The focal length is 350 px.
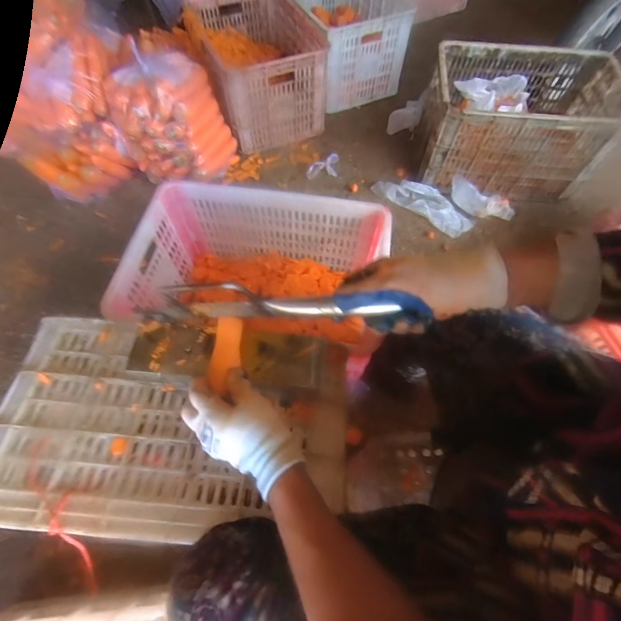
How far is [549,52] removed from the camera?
1150mm

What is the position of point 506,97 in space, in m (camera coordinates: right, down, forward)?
(0.707, -0.769, 1.249)

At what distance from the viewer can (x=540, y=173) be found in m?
1.152

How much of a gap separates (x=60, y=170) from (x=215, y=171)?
1.566 feet

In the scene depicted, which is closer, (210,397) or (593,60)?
(210,397)

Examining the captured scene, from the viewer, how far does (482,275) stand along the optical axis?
30.2cm

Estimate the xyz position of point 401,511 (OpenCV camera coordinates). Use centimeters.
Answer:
(10.3, 22.5, 38.9)

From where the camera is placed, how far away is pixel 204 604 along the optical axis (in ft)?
0.905

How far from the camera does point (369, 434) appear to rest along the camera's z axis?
0.873 metres

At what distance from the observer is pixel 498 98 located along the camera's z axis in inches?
47.96

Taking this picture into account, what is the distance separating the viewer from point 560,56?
114.3 cm

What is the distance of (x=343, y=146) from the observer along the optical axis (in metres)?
1.421

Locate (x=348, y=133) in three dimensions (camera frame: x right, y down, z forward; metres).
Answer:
(0.156, -0.727, 1.422)

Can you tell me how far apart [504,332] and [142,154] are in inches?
46.06

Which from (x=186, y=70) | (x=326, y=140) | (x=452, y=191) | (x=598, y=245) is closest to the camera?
(x=598, y=245)

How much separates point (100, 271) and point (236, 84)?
29.17 inches

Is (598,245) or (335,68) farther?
(335,68)

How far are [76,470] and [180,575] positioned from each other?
10.04 inches

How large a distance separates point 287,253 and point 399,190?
552 mm

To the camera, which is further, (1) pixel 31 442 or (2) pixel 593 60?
(2) pixel 593 60

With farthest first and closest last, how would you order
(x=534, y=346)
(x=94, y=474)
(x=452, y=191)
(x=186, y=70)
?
(x=452, y=191), (x=186, y=70), (x=94, y=474), (x=534, y=346)

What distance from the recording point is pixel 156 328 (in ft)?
1.576

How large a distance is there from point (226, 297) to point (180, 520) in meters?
0.564
